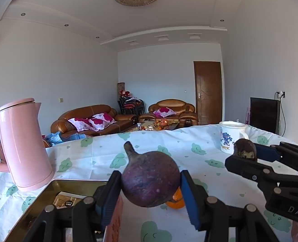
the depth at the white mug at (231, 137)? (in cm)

37.9 centimetres

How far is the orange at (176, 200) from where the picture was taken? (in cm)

18.6 centimetres

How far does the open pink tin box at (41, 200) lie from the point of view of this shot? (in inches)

6.3 inches

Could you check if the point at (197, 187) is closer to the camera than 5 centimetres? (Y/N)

N

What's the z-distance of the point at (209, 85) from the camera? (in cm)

398.6 centimetres

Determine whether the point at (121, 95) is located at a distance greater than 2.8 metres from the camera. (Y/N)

Y

